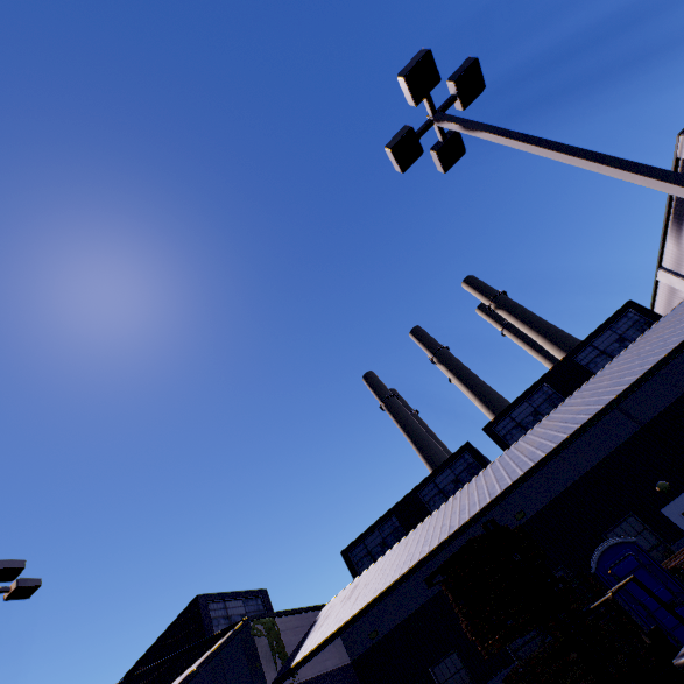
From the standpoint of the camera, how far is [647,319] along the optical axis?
2072cm

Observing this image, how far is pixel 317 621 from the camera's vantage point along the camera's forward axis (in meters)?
17.4

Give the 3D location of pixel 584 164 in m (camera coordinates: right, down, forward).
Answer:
(3.61, -2.63, 5.78)

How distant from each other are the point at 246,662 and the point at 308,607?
4364 millimetres

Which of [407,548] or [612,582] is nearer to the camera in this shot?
[612,582]

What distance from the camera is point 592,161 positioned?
18.5 ft

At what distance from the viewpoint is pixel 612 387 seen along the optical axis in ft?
44.2

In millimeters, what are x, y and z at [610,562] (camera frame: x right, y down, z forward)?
(7673, 6354, 10781)

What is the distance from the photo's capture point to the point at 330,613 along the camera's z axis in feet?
54.9

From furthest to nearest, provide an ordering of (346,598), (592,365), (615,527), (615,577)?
(592,365) > (346,598) > (615,527) > (615,577)

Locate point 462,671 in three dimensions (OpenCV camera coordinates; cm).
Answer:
(513, 1423, 1581)

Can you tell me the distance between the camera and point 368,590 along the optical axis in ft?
48.8

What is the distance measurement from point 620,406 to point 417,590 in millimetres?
12735

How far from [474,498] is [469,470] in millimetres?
7746

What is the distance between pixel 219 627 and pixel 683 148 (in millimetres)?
27552

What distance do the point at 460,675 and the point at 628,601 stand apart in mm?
9532

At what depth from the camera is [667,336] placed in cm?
1391

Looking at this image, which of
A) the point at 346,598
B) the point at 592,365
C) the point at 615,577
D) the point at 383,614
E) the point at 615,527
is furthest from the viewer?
the point at 592,365

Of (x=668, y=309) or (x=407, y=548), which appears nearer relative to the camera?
(x=407, y=548)

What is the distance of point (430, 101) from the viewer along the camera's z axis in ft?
25.8

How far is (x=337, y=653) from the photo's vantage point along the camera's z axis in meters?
17.8

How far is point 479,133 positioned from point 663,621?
12814 millimetres
